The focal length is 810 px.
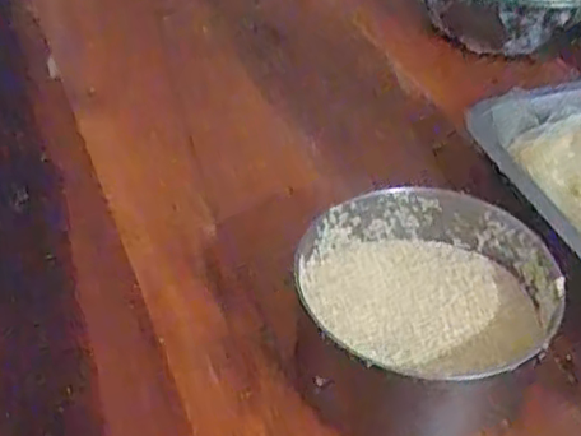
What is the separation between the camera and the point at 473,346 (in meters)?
0.429

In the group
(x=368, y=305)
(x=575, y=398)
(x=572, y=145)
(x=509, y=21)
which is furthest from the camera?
(x=509, y=21)

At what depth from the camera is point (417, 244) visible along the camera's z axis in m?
0.496

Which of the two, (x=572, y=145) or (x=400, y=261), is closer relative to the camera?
(x=400, y=261)

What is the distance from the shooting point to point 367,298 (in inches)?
17.87

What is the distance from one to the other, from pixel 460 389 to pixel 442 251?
103 mm

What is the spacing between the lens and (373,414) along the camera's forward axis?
42.4 cm

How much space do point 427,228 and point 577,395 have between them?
0.135 meters

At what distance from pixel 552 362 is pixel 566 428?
0.035 meters

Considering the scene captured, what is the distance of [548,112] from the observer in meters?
0.585

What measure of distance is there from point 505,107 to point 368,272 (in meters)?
0.193

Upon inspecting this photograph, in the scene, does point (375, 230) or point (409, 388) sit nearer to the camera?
point (409, 388)

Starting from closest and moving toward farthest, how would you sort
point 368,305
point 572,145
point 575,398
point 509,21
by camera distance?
point 575,398
point 368,305
point 572,145
point 509,21

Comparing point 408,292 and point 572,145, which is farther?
point 572,145

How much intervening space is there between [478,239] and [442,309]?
0.057m

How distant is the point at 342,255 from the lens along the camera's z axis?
48.2 centimetres

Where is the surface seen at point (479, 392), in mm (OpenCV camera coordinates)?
(96, 88, 412)

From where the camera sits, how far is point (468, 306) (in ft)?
1.483

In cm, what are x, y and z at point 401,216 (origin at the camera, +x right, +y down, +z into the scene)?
(6.7, -0.1, 49.0)

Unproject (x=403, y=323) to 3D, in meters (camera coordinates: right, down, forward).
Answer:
(0.061, 0.057, 0.440)

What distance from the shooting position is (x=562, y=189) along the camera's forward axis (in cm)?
53.4

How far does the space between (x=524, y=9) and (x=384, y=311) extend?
36.4cm

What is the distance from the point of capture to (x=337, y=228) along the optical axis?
47.5 centimetres
